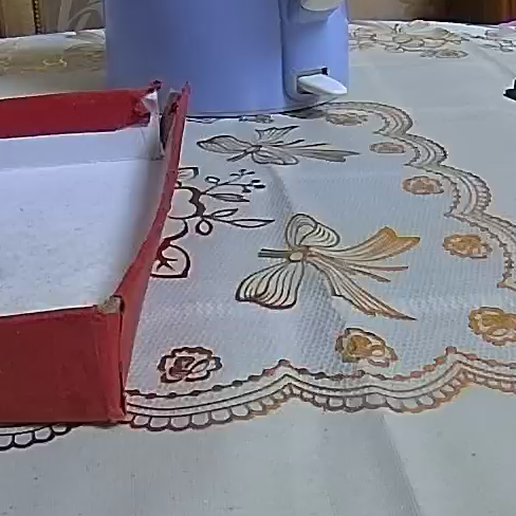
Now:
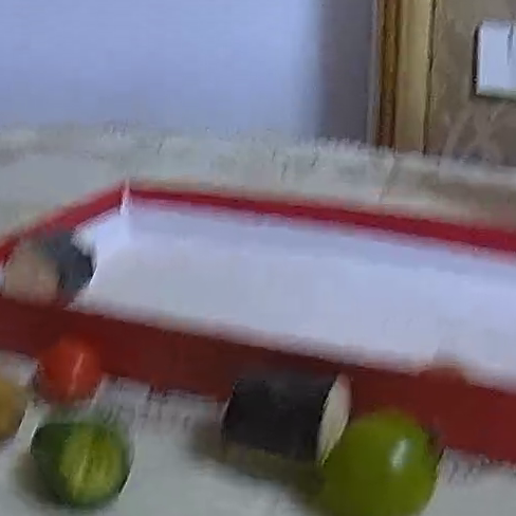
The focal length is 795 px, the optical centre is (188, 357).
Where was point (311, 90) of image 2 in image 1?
out of view
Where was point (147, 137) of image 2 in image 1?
out of view
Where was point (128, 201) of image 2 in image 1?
out of view
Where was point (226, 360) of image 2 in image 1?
out of view
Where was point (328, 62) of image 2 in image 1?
out of view
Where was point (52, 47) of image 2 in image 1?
out of view
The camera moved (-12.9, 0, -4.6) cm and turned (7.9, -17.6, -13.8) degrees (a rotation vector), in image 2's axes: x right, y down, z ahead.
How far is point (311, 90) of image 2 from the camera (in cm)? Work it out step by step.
Same point in image 1: out of view, so can't triangulate
Depth ≈ 107.5 cm
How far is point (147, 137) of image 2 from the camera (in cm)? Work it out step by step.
Same point in image 1: out of view, so can't triangulate
Depth ≈ 81.3 cm
